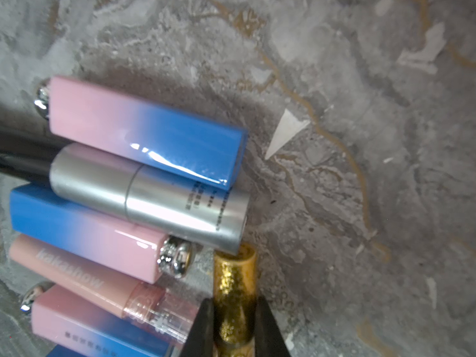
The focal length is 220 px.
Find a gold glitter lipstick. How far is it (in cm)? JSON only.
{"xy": [234, 274], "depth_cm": 8.1}
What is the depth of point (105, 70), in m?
0.090
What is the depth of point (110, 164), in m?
0.080
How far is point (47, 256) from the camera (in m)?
0.105
